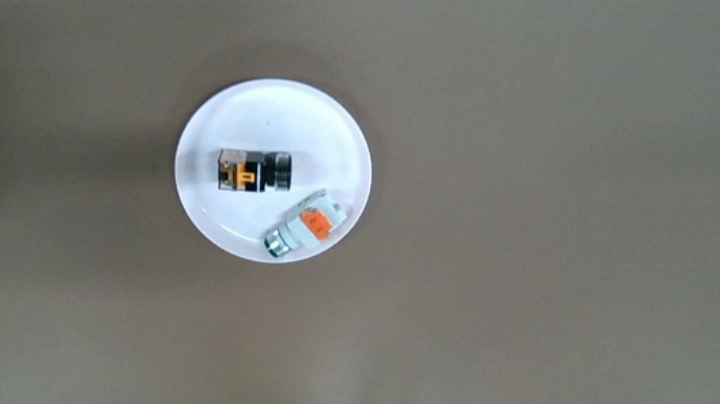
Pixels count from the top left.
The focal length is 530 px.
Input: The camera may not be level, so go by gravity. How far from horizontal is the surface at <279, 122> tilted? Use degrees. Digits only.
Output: 3
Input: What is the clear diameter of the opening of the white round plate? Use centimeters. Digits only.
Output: 16.7
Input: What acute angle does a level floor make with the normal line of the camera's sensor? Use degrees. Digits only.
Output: 65
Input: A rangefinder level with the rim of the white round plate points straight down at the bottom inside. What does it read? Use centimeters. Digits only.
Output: 1.3
